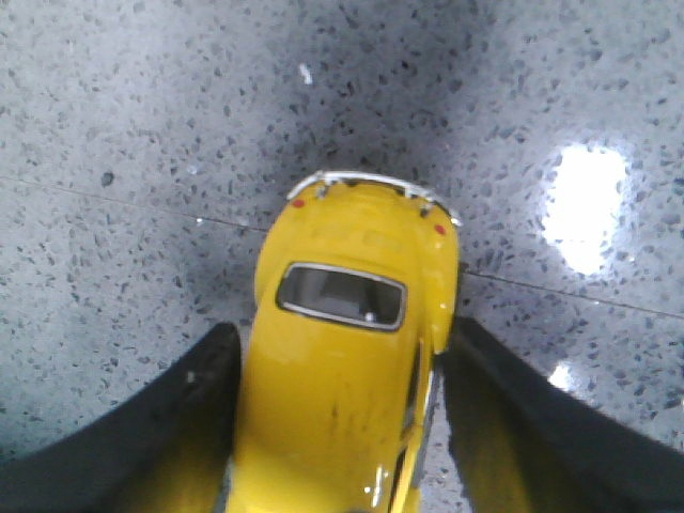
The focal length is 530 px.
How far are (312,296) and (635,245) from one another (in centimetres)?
7.3

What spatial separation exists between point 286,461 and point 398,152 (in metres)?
0.07

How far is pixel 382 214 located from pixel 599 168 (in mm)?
51

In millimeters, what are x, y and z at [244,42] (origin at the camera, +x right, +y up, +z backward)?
(-24, 47, -129)

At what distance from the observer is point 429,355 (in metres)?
0.10

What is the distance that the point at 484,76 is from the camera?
11.8cm

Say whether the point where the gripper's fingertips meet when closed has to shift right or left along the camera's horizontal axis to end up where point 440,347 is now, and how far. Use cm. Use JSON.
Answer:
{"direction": "right", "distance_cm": 2.0}

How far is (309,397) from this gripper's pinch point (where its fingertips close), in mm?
27

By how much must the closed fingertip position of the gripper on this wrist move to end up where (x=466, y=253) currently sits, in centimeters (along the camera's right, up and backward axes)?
(3.0, 2.9, -0.9)

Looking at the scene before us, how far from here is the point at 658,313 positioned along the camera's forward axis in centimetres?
11.8

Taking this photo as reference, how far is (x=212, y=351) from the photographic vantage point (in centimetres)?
9.3

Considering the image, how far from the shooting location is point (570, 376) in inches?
4.90

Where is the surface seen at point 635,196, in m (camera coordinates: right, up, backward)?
(0.063, 0.008, -0.115)

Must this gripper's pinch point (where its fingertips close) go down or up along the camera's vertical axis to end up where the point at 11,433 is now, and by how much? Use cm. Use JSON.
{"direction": "down", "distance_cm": 2.8}

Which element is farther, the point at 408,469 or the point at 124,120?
the point at 124,120

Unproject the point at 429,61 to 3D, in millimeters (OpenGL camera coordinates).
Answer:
(20, 39, -120)

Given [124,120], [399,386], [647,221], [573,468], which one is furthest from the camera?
[124,120]

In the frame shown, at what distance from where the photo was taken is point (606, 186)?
116 millimetres

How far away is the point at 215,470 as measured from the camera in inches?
3.36

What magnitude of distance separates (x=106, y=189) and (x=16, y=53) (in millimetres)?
44

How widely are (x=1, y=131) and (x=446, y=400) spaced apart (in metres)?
0.14

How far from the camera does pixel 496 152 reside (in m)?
0.12

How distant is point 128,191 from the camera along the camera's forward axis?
0.14 m

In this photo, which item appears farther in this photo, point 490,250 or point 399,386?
point 490,250

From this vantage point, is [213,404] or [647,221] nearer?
[213,404]

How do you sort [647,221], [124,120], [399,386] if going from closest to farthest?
1. [399,386]
2. [647,221]
3. [124,120]
